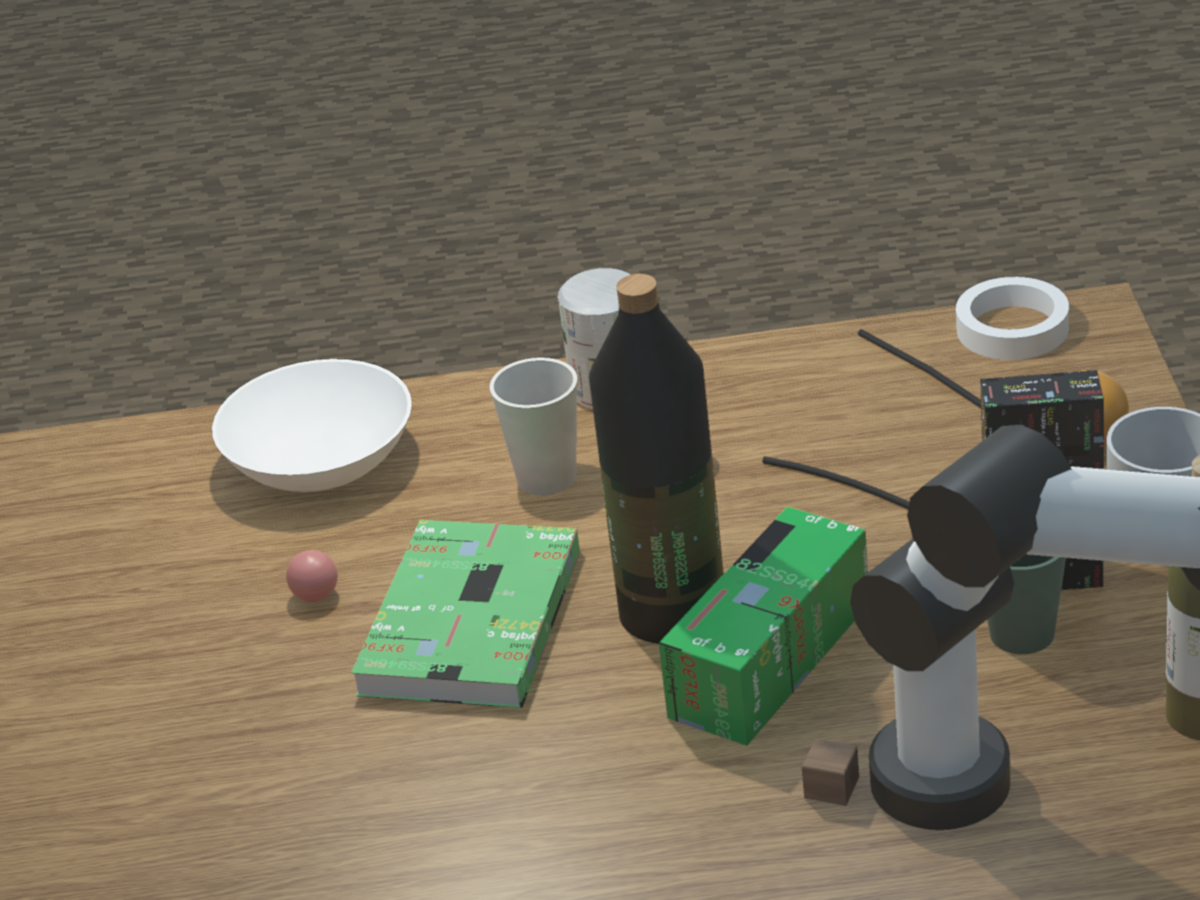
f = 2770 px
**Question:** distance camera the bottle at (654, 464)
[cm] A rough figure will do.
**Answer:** It's roughly 210 cm from the lens.

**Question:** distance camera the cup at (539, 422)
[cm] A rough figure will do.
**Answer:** It's roughly 233 cm from the lens.

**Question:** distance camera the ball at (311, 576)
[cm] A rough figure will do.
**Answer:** It's roughly 227 cm from the lens.

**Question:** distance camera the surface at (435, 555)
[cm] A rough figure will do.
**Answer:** It's roughly 229 cm from the lens.

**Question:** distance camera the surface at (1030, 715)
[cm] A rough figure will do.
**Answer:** It's roughly 209 cm from the lens.

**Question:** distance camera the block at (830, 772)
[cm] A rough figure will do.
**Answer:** It's roughly 202 cm from the lens.

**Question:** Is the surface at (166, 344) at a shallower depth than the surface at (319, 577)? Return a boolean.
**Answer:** False

